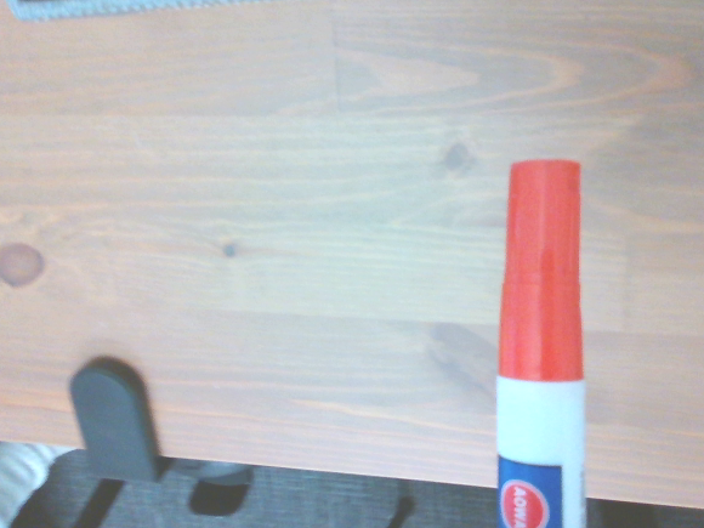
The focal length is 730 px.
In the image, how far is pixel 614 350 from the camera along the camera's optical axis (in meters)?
0.315

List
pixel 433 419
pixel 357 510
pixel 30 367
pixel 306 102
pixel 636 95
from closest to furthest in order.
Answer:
pixel 636 95, pixel 306 102, pixel 433 419, pixel 30 367, pixel 357 510

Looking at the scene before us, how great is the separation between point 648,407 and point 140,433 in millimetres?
248

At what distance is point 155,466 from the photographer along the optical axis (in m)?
0.398

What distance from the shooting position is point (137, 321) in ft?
1.206

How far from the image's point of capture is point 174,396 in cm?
37.9

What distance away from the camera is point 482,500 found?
1147 millimetres

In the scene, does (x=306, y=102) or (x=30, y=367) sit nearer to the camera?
(x=306, y=102)

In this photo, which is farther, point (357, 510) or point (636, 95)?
point (357, 510)

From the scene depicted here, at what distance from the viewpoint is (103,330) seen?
37.4cm

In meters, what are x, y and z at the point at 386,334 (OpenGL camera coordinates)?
(0.016, -0.032, -0.338)

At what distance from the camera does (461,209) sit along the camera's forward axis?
1.017ft

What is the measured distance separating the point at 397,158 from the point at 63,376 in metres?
0.216

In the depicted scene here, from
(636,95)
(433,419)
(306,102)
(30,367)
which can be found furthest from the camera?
(30,367)

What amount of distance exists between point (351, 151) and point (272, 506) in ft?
3.420

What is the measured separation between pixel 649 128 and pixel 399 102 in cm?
9.8

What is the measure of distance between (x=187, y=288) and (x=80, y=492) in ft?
3.741

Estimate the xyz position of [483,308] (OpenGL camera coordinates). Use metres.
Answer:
(0.058, -0.020, -0.323)

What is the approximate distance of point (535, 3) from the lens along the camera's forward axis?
10.97 inches

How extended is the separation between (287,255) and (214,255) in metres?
0.036

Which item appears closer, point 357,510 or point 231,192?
point 231,192

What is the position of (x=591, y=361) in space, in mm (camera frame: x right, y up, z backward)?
(104, -42, -319)

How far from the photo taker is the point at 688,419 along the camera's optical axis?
31.7cm
